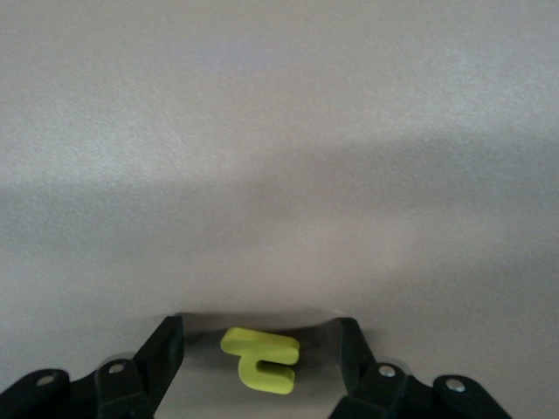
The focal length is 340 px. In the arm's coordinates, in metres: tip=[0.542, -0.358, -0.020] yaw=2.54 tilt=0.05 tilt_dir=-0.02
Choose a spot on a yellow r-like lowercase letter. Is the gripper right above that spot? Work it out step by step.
Yellow r-like lowercase letter: pixel (261, 358)
Spot straight below the gripper: (260, 341)
Offset right in the image ~ 0.003 m
Offset up in the image ~ 0.003 m
Image right, in the arm's axes = (cos(yaw), sin(yaw)) = (cos(2.54), sin(2.54)) = (-0.824, 0.566)
Image up, in the arm's axes = (-sin(yaw), cos(yaw)) = (-0.566, -0.824)
Move = offset right * image right + offset up * image up = 0.003 * (-0.824, 0.566) + 0.003 * (-0.566, -0.824) = (-0.004, -0.001) m
Goal = tip + move = (0.542, -0.358) + (-0.004, -0.001) = (0.538, -0.359) m
Distance to move = sqrt((-0.004)**2 + (-0.001)**2) = 0.004 m
Lined up (within 0.02 m)? 0.004 < 0.02, so yes
